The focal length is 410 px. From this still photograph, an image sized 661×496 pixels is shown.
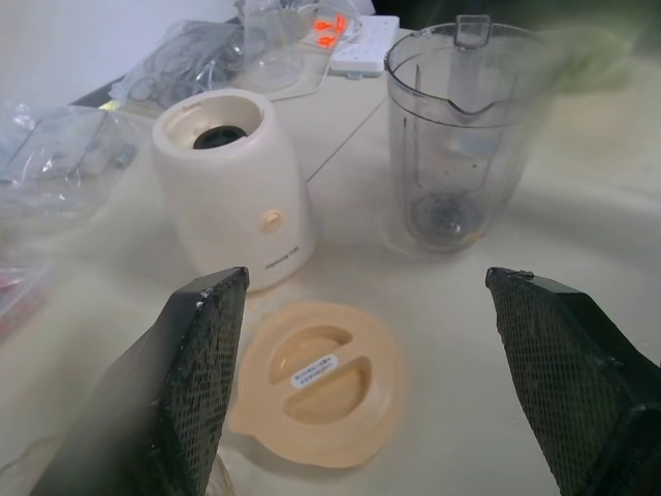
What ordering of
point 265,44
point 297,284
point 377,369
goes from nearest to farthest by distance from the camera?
point 377,369
point 297,284
point 265,44

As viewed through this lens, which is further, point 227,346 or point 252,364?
point 252,364

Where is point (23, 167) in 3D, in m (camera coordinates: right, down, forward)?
(-0.357, -0.094, 0.467)

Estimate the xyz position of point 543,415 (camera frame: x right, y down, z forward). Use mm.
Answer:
(40, 31, 75)

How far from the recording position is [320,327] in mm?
330

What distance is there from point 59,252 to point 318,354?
0.33 m

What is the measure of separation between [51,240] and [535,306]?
20.94 inches

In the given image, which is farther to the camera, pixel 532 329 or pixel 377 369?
pixel 377 369

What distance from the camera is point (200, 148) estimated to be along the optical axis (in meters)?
0.34

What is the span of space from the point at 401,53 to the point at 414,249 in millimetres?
179

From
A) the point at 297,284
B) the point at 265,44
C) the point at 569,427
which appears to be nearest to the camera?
the point at 569,427

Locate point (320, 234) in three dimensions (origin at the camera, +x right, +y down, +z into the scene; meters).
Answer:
(-0.010, -0.016, 0.430)

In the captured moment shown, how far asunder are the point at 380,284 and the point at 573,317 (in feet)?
1.02

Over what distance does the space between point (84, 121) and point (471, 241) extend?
1.653ft

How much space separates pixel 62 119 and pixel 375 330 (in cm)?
49.7

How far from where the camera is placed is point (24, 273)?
1.269ft

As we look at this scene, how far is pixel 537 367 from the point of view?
0.08 meters

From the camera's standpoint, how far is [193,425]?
63 millimetres

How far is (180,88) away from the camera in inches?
23.78

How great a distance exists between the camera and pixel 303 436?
27.0 centimetres

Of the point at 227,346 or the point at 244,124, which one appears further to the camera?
the point at 244,124

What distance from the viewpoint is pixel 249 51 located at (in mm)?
620

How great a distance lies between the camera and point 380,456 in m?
0.28
